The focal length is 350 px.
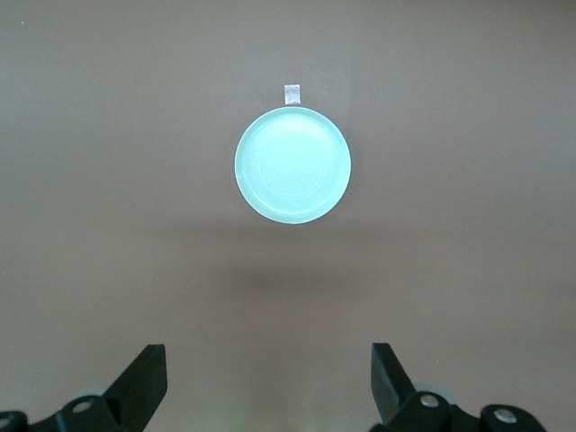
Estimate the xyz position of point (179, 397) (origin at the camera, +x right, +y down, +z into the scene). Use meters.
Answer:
(-0.211, 0.337, 0.658)

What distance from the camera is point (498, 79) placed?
544 mm

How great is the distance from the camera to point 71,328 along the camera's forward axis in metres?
0.632

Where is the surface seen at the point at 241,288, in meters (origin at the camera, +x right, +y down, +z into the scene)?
(-0.086, 0.121, 0.614)

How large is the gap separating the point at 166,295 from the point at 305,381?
30.0 centimetres

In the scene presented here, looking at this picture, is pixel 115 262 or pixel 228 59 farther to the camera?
pixel 115 262

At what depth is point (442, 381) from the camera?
647mm

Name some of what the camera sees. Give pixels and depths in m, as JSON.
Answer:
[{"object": "green plate", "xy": [292, 166], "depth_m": 0.572}]

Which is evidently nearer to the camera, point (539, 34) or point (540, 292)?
point (539, 34)

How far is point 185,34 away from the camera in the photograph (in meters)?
0.534

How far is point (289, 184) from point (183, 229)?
19.7 cm

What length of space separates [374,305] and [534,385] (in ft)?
1.134

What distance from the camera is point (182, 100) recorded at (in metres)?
0.553

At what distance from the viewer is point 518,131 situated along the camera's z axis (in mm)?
559

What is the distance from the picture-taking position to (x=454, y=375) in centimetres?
64.5

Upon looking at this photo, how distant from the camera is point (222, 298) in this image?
0.618 meters

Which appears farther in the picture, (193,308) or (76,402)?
(193,308)

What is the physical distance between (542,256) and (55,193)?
83.9 centimetres
